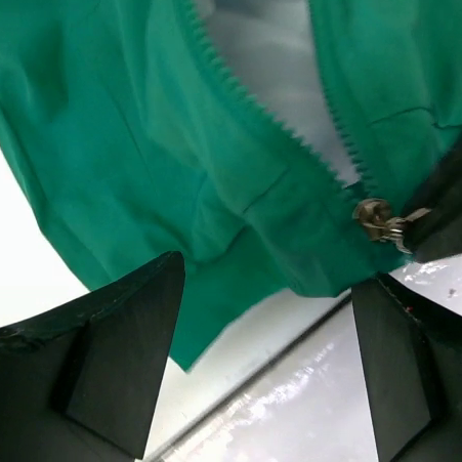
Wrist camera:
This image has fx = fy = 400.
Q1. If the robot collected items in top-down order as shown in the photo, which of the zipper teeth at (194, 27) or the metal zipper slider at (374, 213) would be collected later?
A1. The metal zipper slider

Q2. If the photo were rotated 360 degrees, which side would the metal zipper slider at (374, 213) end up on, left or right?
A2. Right

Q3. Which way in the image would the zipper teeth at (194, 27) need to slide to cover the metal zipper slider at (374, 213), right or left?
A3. Right

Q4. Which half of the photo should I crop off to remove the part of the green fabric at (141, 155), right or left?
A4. Left

